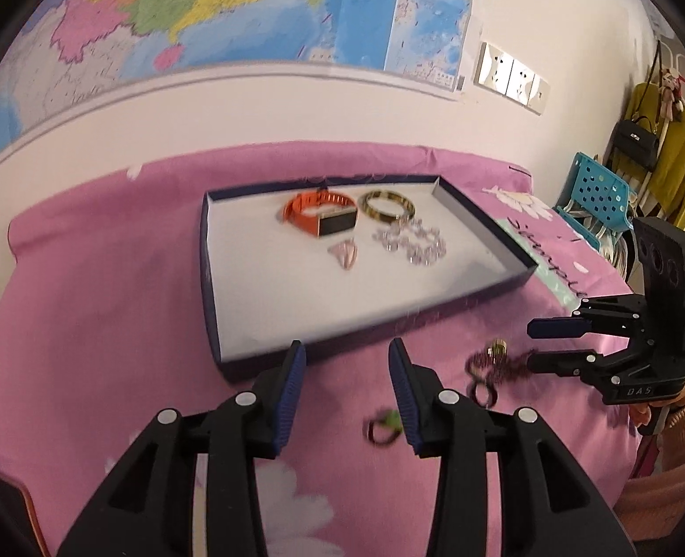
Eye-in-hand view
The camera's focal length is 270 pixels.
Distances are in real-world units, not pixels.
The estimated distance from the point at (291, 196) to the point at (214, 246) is 10 centimeters.
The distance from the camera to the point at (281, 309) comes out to 19 centimeters.
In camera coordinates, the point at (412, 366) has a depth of 9 centimeters.
